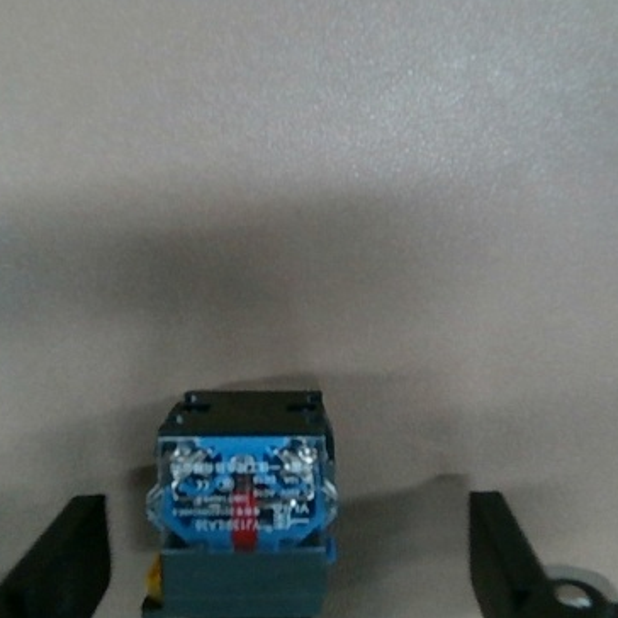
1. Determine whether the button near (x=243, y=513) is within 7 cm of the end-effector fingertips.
Yes
